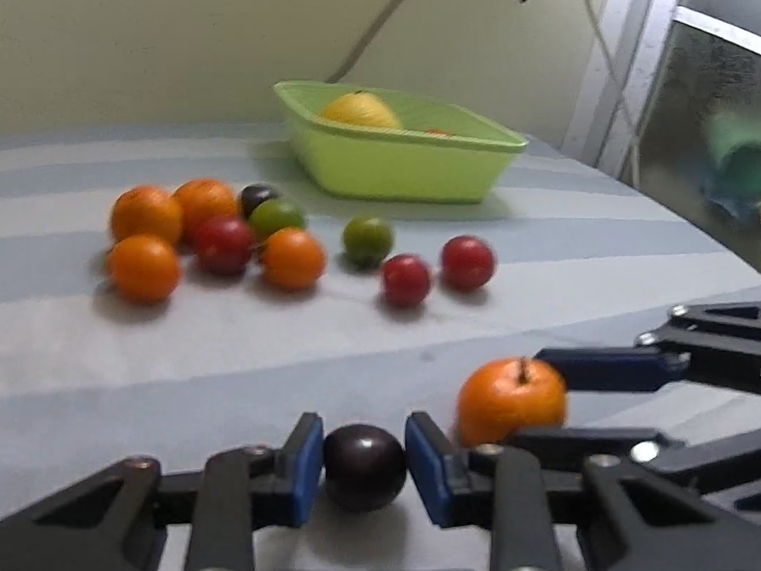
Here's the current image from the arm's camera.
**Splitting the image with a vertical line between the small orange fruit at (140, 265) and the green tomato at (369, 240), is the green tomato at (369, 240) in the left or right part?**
right

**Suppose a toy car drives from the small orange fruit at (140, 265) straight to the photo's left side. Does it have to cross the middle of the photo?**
no

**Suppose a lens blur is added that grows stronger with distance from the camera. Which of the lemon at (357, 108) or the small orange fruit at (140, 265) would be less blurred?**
the small orange fruit

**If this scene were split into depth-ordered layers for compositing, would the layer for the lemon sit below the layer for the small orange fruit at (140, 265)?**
yes

